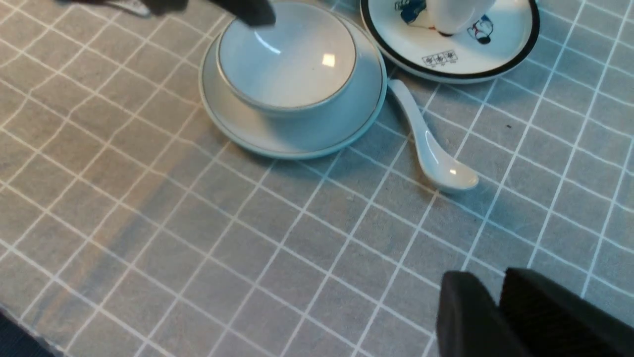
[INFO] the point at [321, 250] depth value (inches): 15.3
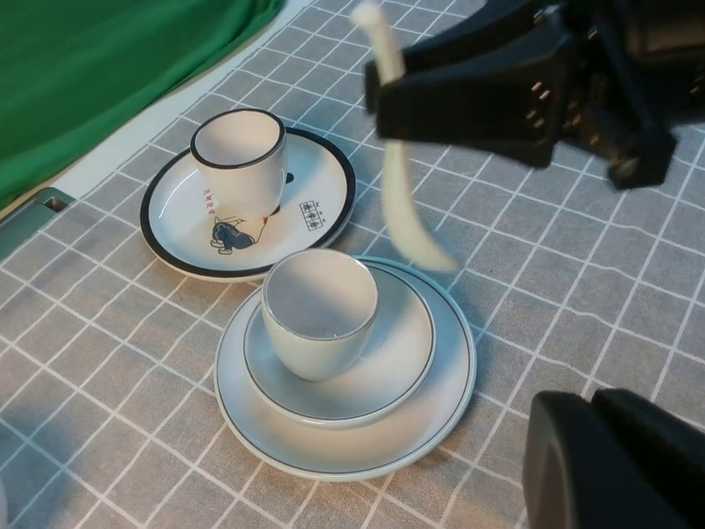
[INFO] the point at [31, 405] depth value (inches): 18.9
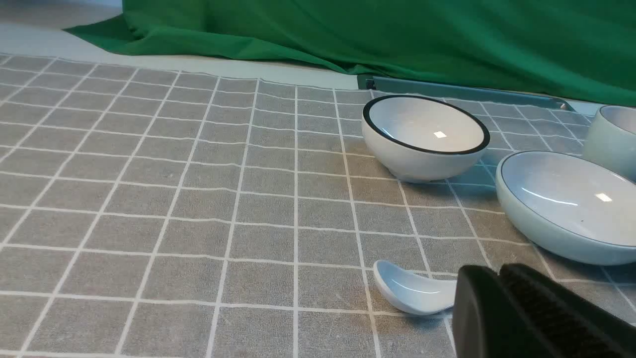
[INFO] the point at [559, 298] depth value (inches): 3.8
